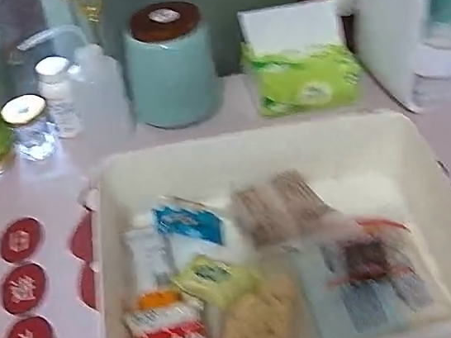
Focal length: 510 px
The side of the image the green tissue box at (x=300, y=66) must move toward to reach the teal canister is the left.
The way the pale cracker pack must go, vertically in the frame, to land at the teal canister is up.
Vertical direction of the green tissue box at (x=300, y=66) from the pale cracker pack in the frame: up
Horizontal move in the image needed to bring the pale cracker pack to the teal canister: left.
